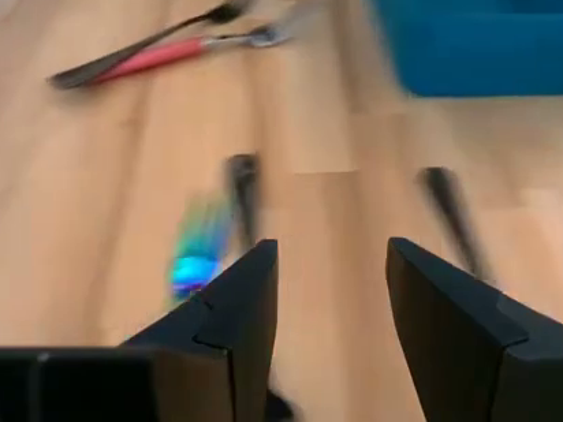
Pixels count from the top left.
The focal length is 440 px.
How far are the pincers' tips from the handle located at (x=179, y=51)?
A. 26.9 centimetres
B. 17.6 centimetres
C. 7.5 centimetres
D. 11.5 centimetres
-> A
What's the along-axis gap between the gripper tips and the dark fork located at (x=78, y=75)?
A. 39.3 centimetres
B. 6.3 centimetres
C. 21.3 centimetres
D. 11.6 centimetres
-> C
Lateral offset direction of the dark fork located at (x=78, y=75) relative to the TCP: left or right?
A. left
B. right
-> A
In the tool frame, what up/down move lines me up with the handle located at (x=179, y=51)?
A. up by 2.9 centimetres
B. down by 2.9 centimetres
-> A
